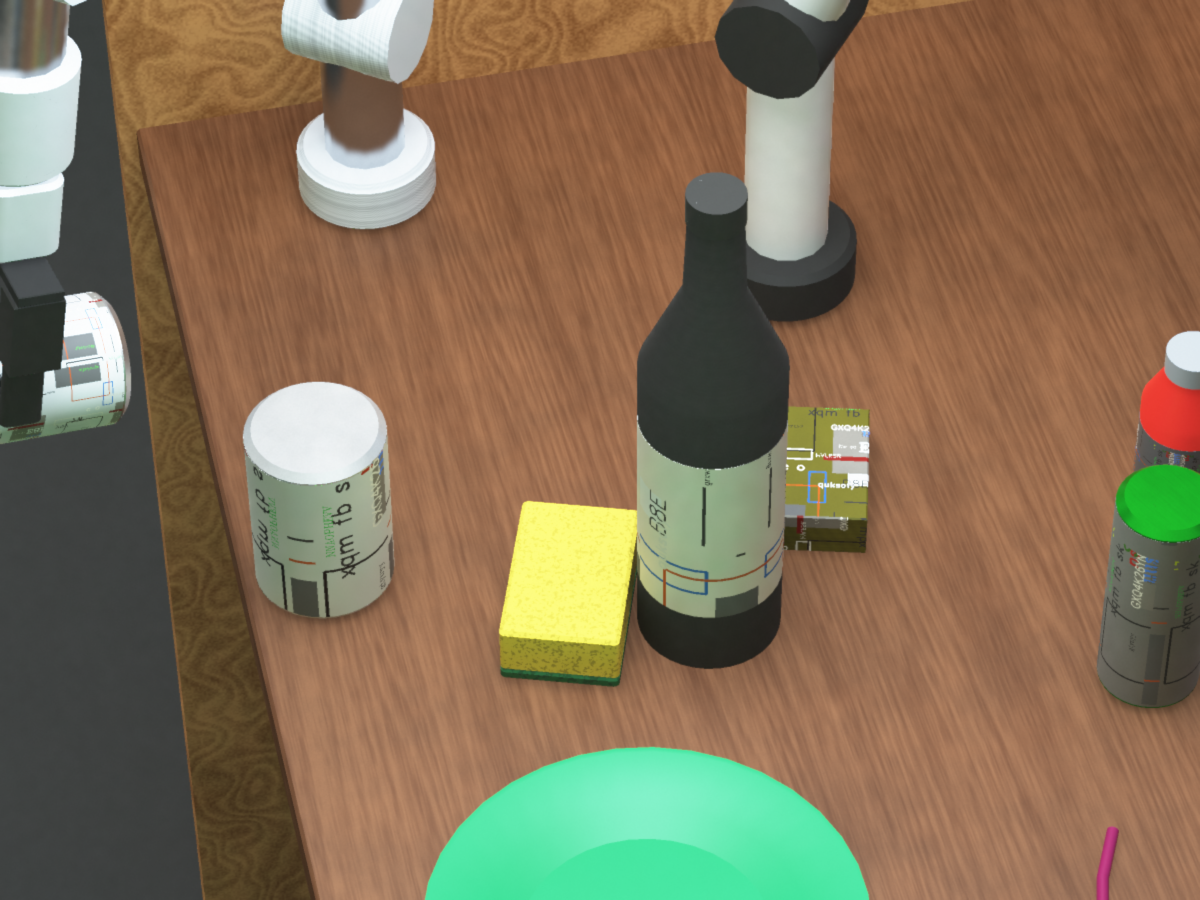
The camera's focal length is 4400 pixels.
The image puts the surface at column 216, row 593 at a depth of 2.9 m.
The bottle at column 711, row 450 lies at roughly 2.2 m from the camera.
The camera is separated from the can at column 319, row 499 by 2.3 m.
